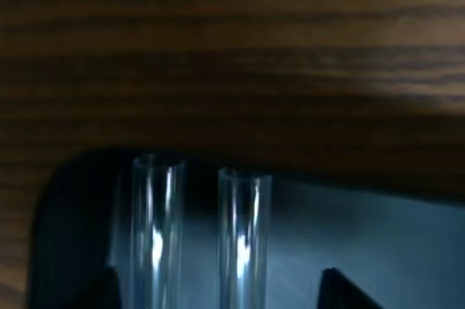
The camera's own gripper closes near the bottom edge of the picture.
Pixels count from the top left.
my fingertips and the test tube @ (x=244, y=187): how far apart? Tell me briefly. I'd put it at 5 centimetres.
